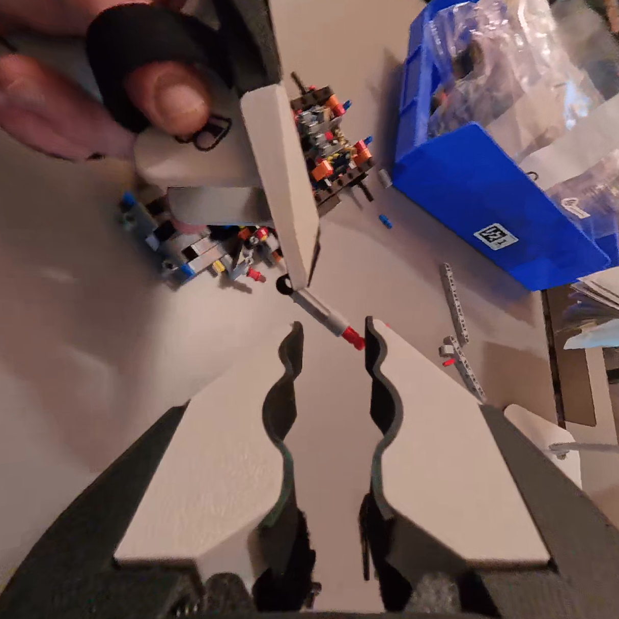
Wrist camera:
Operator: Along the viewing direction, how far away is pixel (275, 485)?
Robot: ~71 mm
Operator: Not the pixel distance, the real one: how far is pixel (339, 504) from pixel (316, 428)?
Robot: ~56 mm
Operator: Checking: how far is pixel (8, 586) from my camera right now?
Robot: ~56 mm
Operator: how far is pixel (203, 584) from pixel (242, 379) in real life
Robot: ~50 mm
